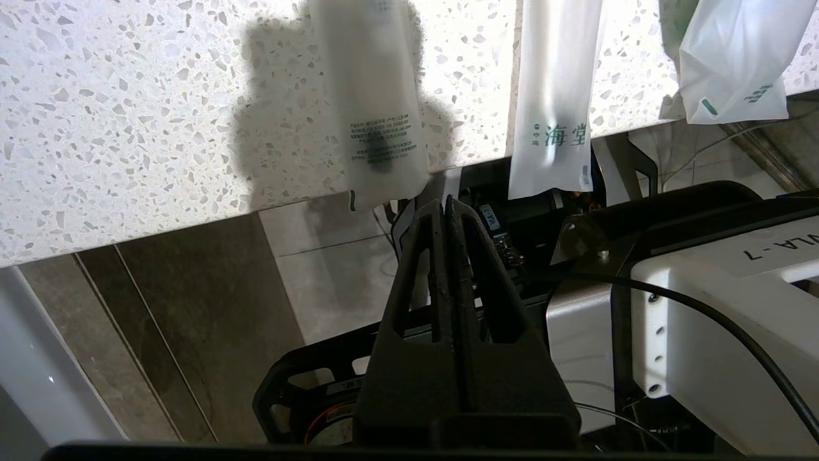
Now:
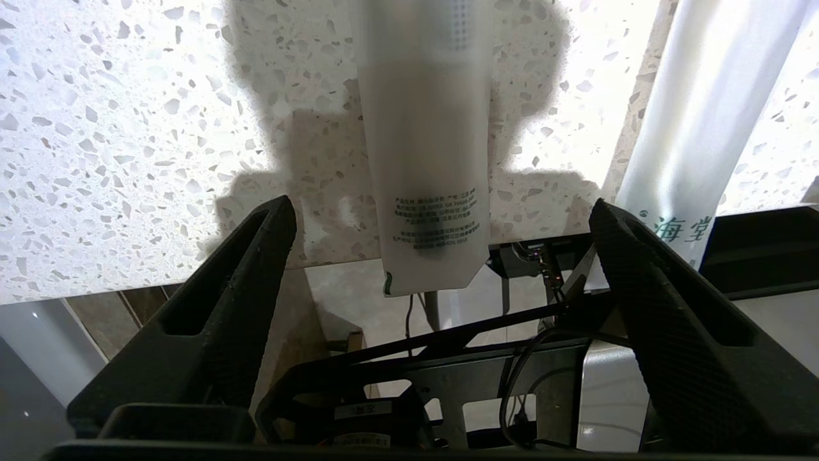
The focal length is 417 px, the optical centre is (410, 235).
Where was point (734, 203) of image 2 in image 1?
[610, 124]
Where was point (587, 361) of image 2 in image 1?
[549, 316]
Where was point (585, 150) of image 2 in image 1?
[489, 88]
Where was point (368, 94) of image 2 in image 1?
[324, 50]
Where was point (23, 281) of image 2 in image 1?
[60, 233]
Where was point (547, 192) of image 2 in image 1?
[467, 123]
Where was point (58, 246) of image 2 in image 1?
[91, 199]
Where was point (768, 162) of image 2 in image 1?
[625, 88]
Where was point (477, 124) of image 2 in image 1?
[403, 66]
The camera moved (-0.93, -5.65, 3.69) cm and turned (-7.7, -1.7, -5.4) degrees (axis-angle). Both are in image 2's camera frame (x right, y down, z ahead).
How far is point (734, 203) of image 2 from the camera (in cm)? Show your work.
Match in image 1: (610, 124)
Lens distortion: small
Corrected for the turn = (610, 124) rotated by (7.7, 1.7, 5.4) degrees = (648, 81)
Shift in y = 81 - 203 = -122 px
Pixels from centre = 81 - 235 = -154 px
Depth = (focal length · move down - pixels from centre · move ahead) / shift = (417 · (-5.65) - (-154) · 3.69) / (-122) = (-2356.05 - (-568.26)) / (-122) = -1787.79 / (-122) = 14.7 cm
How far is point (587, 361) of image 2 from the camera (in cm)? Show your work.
Match in image 1: (549, 316)
Lens distortion: small
Corrected for the turn = (549, 316) rotated by (7.7, 1.7, 5.4) degrees = (555, 273)
Shift in y = 273 - 361 = -88 px
Pixels from centre = 273 - 235 = 38 px
Depth = (focal length · move down - pixels from centre · move ahead) / shift = (417 · (-5.65) - 38 · 3.69) / (-88) = (-2356.05 - 140.22) / (-88) = -2496.27 / (-88) = 28.4 cm
